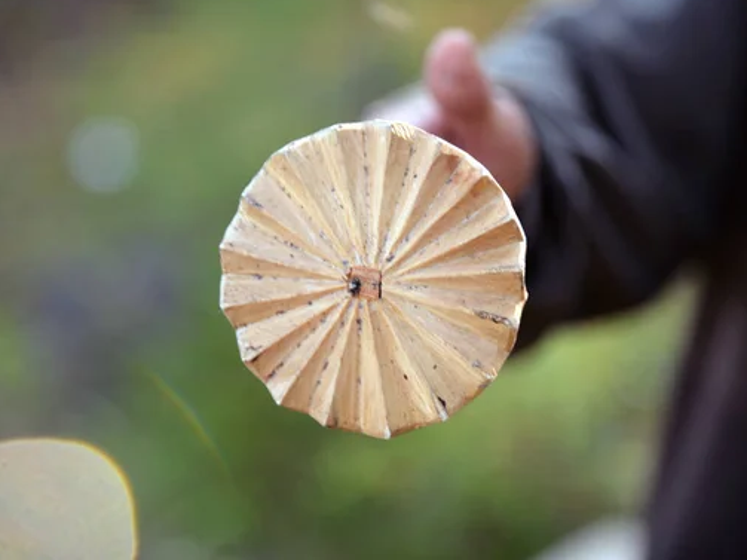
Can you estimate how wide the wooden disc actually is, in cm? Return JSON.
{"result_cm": 16.0}

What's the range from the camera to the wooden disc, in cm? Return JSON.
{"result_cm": 69.2}

